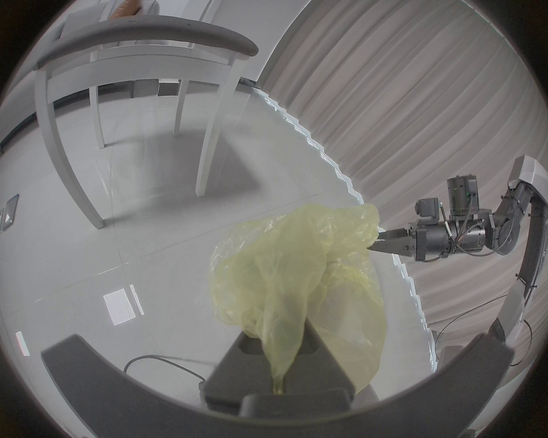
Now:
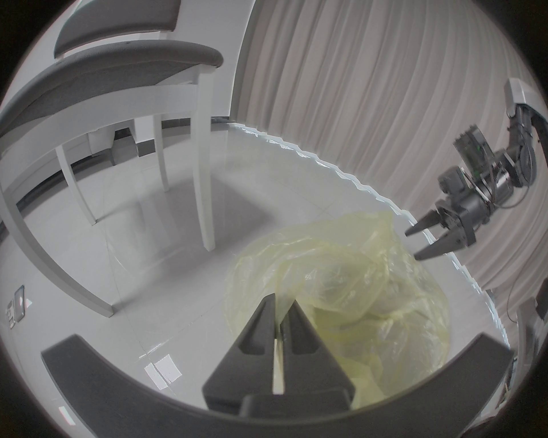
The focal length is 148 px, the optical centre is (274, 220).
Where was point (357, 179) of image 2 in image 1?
[351, 183]
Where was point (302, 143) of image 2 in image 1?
[314, 132]
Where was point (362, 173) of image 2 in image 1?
[358, 179]
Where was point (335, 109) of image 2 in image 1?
[357, 113]
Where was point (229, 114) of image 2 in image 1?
[256, 80]
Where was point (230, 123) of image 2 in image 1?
[255, 88]
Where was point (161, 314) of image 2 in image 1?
[144, 235]
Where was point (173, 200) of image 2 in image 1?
[179, 145]
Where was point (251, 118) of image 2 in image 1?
[276, 92]
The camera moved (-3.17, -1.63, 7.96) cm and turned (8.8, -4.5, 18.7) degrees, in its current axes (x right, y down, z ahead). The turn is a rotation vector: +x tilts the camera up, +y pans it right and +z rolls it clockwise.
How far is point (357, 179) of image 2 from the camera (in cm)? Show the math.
Same point in image 1: (351, 183)
Lens distortion: too large to triangulate
Estimated depth ≈ 114.0 cm
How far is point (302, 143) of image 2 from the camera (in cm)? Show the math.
Same point in image 1: (314, 132)
Lens distortion: too large to triangulate
Estimated depth ≈ 130.0 cm
